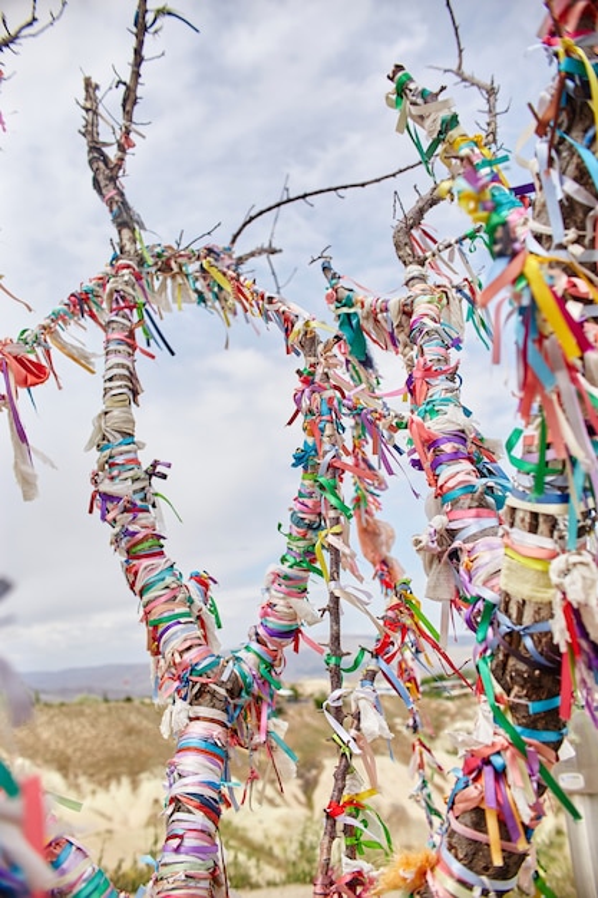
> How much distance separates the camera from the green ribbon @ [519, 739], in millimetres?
~1011 millimetres
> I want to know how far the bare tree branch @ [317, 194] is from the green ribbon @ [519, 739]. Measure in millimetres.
~1331 millimetres
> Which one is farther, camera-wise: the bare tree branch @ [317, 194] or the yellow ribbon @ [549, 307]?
The bare tree branch
